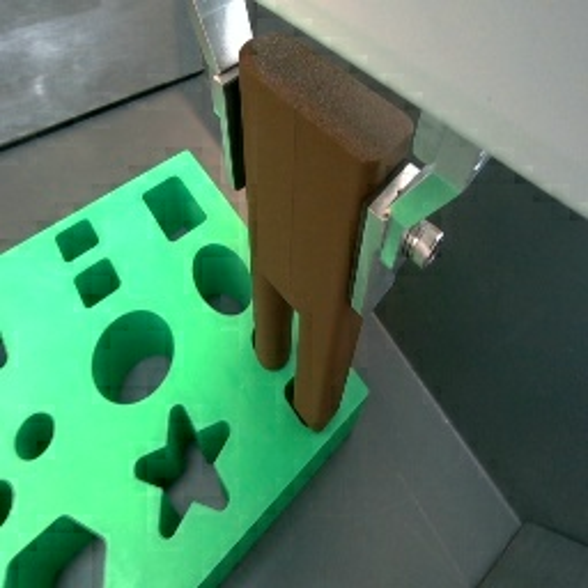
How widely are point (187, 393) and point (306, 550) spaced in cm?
11.0

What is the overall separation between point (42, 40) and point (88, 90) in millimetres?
55

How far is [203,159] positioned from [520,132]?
0.370m

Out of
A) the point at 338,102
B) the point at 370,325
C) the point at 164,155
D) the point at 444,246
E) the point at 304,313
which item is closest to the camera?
the point at 338,102

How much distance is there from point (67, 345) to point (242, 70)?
19.1cm

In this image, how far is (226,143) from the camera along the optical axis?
14.7 cm

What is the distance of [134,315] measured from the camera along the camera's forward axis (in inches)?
9.97

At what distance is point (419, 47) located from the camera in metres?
0.071

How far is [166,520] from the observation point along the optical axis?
0.206 m

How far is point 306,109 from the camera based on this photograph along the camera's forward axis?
0.110 metres

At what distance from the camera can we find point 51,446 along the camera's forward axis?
20.6cm

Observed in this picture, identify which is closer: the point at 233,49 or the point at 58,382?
the point at 233,49

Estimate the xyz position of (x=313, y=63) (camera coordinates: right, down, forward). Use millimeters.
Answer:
(9, -59, 121)

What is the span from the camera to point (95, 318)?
9.68 inches

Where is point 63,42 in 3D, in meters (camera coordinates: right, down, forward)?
(-0.254, -0.214, 0.402)

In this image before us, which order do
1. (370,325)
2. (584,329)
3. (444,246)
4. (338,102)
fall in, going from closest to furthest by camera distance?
(338,102) → (584,329) → (444,246) → (370,325)

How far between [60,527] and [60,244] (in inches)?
6.30

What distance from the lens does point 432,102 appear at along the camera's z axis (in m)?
0.074

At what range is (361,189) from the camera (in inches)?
4.19

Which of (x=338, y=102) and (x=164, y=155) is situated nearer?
(x=338, y=102)

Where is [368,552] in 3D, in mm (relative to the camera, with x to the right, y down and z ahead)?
(54, 129, 236)

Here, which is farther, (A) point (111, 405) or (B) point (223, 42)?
(A) point (111, 405)

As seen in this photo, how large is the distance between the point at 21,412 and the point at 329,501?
0.658 ft
